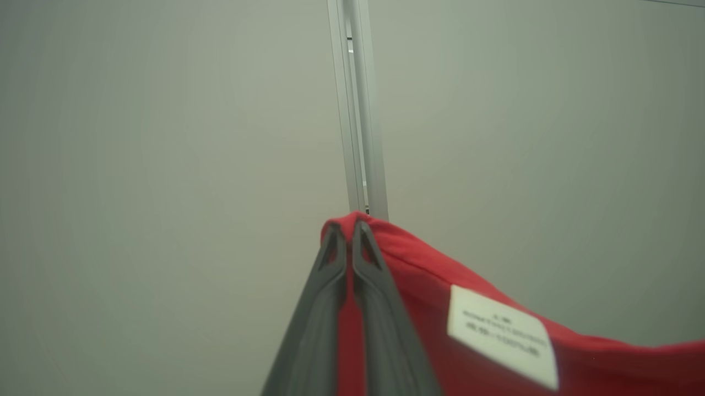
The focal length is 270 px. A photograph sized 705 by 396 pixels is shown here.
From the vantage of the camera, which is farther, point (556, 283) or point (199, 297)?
point (556, 283)

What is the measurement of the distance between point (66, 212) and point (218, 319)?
288mm

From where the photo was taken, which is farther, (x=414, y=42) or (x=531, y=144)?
(x=531, y=144)

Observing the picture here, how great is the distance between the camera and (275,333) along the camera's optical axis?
0.475m

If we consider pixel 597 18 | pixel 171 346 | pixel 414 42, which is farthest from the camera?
pixel 597 18

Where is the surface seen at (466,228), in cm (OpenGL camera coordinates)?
(23.4, -4.1, -56.1)

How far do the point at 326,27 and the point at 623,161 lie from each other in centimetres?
72.7

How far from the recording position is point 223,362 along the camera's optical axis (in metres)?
0.454

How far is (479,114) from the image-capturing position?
545mm

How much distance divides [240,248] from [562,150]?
0.696 metres

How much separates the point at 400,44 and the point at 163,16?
396mm

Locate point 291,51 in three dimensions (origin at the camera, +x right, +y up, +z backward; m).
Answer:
(-0.108, 0.273, -0.467)

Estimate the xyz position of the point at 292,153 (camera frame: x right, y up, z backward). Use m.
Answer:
(-0.108, 0.099, -0.479)

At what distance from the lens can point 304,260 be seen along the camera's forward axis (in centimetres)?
48.6

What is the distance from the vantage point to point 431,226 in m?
0.545

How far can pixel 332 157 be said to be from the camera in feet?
1.628

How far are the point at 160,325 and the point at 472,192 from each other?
61.9 centimetres

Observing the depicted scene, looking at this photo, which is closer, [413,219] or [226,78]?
[226,78]

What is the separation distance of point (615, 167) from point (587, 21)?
13.16 inches

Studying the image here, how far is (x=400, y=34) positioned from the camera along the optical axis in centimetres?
49.0

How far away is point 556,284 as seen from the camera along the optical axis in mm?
612

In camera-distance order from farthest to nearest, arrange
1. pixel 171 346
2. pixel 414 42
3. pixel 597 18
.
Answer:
pixel 597 18 → pixel 414 42 → pixel 171 346

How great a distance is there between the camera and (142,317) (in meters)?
0.425
